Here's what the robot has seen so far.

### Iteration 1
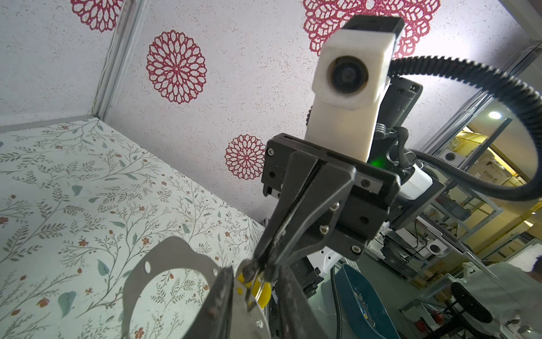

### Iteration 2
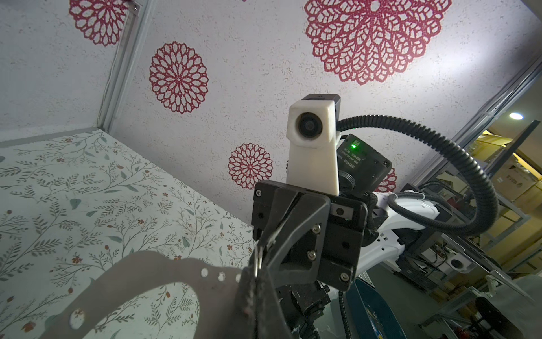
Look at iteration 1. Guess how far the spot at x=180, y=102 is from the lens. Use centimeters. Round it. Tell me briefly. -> About 68 cm.
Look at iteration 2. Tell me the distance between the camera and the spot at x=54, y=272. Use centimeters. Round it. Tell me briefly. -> Somewhere near 31 cm.
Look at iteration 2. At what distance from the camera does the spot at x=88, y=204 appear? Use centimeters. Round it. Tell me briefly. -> 43 cm from the camera.
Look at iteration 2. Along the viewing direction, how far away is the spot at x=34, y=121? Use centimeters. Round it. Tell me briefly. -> Somewhere near 50 cm.
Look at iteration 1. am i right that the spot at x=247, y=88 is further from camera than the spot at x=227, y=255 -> yes
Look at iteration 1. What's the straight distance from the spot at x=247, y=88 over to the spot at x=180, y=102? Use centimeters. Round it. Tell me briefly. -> About 25 cm, straight-line.
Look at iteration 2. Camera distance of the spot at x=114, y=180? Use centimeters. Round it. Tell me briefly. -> The camera is 52 cm from the spot at x=114, y=180.
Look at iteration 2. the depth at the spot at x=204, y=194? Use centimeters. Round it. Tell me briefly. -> Its depth is about 77 cm.
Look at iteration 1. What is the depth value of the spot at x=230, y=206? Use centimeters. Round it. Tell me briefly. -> The camera is 72 cm from the spot at x=230, y=206.
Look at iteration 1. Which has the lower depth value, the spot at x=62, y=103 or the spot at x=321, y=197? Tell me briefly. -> It's the spot at x=321, y=197.
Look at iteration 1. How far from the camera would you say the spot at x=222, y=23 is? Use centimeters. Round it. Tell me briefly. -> Looks like 59 cm.
